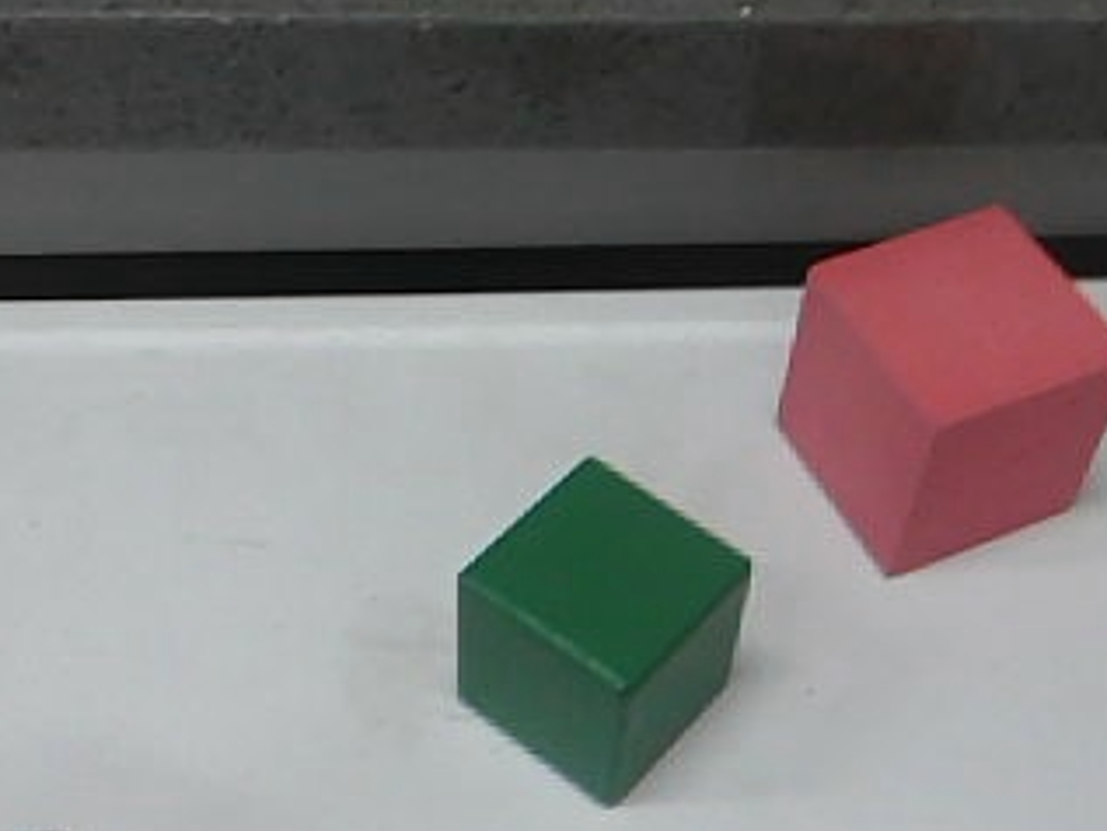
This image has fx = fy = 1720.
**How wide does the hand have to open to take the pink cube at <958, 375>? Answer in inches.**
About 3.3 in.

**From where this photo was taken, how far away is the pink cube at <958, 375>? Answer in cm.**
About 40.9 cm.

